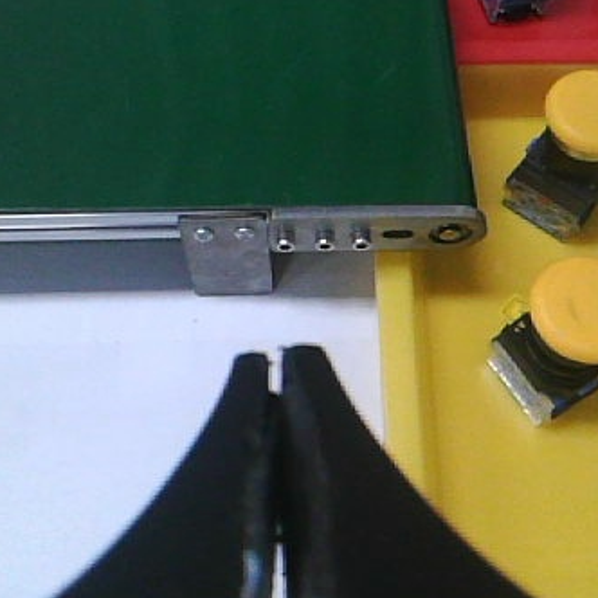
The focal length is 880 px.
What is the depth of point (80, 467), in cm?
34.9
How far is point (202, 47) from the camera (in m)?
0.364
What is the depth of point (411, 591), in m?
0.065
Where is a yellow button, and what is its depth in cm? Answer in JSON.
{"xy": [589, 314], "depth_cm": 29.6}
